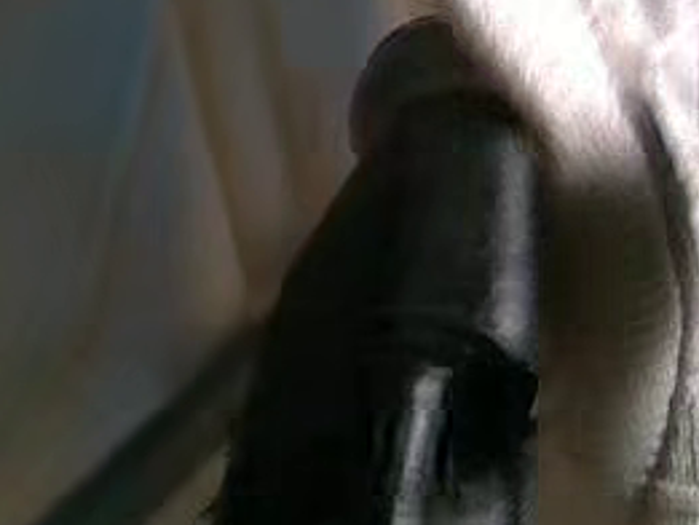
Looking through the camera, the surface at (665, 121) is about 80 millimeters away.
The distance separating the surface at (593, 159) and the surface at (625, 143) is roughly 4 millimeters.
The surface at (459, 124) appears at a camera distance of 67 millimeters.
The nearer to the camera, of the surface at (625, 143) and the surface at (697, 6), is the surface at (625, 143).
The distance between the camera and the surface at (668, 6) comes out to 100 millimeters.
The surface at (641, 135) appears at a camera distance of 78 millimeters.
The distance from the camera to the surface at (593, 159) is 75 millimeters.
